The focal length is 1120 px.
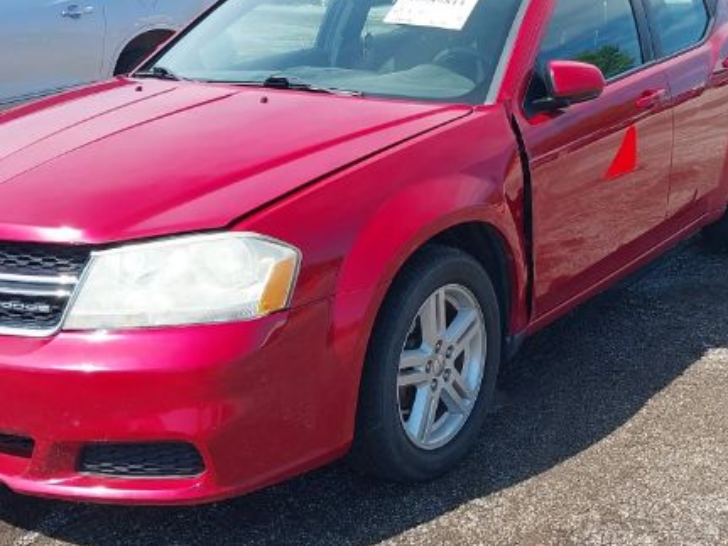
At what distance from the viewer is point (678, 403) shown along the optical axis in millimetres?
4045

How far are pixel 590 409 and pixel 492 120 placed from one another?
1137 mm

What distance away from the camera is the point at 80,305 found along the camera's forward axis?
2.93 metres

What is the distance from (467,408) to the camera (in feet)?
11.9

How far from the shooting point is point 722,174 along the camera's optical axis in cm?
529

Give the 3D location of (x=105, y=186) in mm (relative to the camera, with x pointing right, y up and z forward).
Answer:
(-709, 239, 3161)

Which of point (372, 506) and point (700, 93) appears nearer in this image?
point (372, 506)

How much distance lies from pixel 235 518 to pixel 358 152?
115 centimetres

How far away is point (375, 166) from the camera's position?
3.25 metres

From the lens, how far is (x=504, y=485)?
3.51m

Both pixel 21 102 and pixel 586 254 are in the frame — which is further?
pixel 21 102

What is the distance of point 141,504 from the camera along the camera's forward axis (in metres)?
3.00

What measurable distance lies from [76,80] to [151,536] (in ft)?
16.8

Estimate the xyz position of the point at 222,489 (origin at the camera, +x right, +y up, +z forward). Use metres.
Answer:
(-0.36, -0.56, 2.97)

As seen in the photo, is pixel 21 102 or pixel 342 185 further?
pixel 21 102

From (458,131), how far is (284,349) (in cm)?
102

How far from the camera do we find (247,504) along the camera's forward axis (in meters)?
3.47

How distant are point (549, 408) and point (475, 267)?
32.5 inches

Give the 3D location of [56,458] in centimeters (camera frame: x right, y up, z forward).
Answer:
(-79, -48, 299)

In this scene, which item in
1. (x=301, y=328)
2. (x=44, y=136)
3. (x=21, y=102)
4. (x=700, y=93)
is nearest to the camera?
(x=301, y=328)

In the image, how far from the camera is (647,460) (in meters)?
3.62

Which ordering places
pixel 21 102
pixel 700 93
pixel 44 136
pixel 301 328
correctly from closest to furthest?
1. pixel 301 328
2. pixel 44 136
3. pixel 700 93
4. pixel 21 102

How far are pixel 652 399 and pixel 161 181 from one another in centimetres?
201
